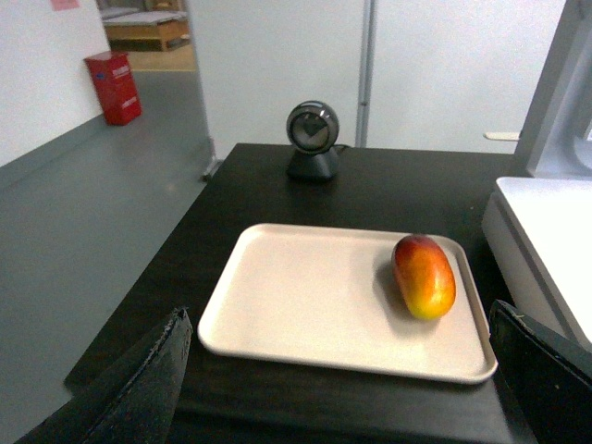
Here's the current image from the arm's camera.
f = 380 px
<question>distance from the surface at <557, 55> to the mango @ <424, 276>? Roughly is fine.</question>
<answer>37 cm</answer>
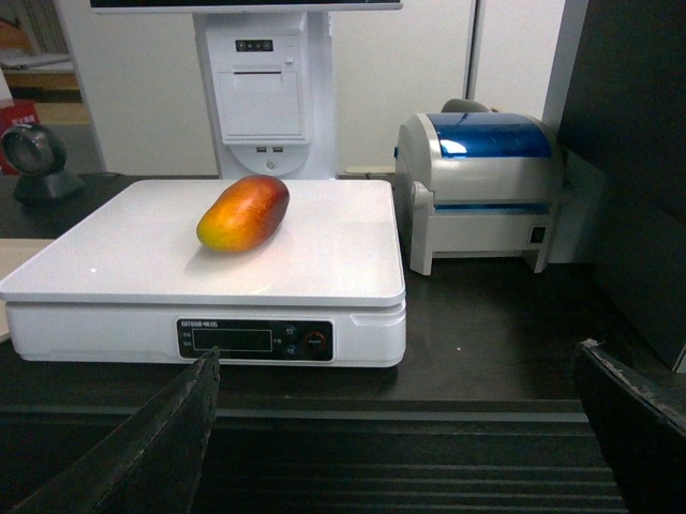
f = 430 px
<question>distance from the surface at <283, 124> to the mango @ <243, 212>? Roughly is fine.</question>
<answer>25 cm</answer>
